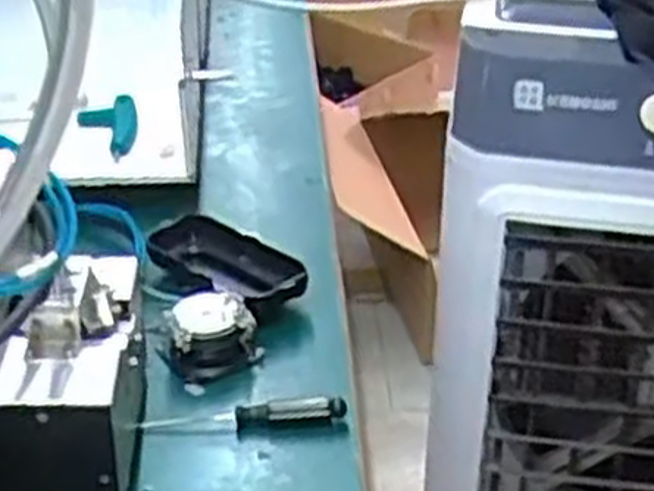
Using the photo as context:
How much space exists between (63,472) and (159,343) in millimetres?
153

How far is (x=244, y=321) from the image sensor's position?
663 millimetres

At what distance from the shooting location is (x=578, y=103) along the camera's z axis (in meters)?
0.714

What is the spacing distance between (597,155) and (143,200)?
0.320 metres

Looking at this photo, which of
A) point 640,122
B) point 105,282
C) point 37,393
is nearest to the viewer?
point 37,393

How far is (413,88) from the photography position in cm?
223.0

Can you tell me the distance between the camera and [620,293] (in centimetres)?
76.7

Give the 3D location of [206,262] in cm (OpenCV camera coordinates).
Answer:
(-7.7, 1.1, 72.9)

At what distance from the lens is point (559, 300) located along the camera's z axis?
0.775m

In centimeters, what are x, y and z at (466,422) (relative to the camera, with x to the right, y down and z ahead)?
(10.7, 13.6, 85.8)

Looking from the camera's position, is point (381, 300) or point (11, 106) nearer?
point (11, 106)

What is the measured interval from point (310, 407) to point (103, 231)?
21.9 cm

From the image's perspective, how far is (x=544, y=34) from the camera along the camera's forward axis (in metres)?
0.740

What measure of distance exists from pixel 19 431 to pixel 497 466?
44.2cm

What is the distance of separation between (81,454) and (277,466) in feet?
0.352

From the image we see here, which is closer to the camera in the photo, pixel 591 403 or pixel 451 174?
pixel 451 174

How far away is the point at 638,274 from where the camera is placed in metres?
0.758

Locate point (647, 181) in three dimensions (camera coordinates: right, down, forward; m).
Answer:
(0.204, -0.041, 0.704)

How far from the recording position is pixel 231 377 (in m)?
0.660

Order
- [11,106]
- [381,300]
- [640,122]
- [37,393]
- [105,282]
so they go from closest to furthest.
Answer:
1. [37,393]
2. [105,282]
3. [640,122]
4. [11,106]
5. [381,300]

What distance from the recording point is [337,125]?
6.564 feet

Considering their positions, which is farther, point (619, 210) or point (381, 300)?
point (381, 300)

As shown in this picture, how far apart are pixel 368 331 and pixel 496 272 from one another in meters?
1.056
